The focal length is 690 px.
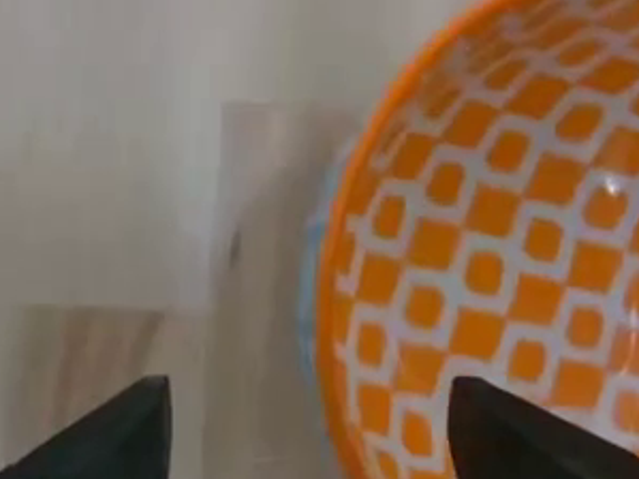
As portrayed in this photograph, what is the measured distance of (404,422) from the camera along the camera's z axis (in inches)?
5.87

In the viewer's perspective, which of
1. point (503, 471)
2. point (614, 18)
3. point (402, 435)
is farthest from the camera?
point (402, 435)

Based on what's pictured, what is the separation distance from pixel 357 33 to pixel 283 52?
0.061 ft

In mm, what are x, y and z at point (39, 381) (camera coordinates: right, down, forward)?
(-62, 31, 145)

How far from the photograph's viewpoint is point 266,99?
0.528 feet

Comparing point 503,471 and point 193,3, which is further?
point 193,3

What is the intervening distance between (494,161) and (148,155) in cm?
7.5

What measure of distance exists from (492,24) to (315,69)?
0.179 feet

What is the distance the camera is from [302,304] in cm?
15.1

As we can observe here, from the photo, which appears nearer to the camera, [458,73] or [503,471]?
[503,471]

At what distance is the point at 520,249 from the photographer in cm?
15.9

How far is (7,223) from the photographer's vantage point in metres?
0.145

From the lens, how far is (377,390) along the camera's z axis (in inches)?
5.71

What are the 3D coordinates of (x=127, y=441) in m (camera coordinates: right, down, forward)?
(-0.022, 0.023, 0.078)

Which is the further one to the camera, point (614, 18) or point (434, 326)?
point (434, 326)

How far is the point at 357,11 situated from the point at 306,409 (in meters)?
0.094

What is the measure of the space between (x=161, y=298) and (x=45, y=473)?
0.086 meters

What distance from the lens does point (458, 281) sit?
0.155 meters

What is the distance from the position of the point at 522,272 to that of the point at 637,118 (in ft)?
0.128

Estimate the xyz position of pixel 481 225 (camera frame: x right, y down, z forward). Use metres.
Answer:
(0.035, -0.003, 0.155)

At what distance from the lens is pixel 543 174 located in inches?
6.11

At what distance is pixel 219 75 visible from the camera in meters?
0.159

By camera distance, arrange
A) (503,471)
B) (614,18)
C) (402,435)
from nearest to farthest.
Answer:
(503,471), (614,18), (402,435)
